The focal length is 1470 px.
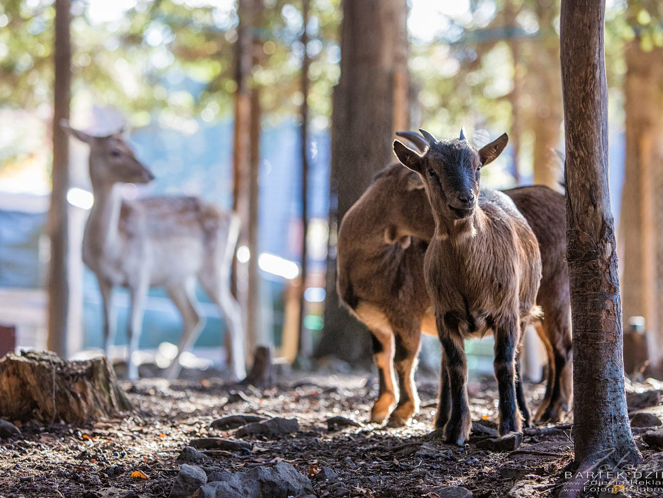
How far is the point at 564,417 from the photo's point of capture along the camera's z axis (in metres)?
11.2

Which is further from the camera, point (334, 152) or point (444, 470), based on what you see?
point (334, 152)

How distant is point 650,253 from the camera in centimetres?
2532

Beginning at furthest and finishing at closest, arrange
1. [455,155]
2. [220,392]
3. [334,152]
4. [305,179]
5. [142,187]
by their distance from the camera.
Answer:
[142,187] > [305,179] > [334,152] > [220,392] > [455,155]

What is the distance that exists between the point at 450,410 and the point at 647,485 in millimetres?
3574

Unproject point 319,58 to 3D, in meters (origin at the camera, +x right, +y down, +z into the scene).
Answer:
(-0.22, -3.62, 27.84)

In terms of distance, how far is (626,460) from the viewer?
23.5 feet

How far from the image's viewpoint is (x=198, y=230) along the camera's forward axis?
21601mm

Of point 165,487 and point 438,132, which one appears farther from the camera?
point 438,132

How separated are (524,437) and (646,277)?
53.7ft

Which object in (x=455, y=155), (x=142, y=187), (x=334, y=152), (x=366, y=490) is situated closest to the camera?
(x=366, y=490)

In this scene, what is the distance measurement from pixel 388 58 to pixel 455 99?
34.4 feet

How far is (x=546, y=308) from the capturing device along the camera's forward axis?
1141 cm

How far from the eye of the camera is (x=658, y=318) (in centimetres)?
2489

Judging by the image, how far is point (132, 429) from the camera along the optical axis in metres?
10.7

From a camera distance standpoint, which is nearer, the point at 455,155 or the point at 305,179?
the point at 455,155

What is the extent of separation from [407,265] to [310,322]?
108ft

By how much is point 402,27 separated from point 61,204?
191 inches

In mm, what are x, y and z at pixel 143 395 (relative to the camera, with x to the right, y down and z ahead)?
(-1782, 1383, 13897)

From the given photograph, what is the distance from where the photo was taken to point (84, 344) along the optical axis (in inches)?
1272

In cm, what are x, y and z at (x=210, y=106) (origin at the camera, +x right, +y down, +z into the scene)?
(-245, -289, 2970)

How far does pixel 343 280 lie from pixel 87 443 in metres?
2.82

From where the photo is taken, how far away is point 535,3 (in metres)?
25.0
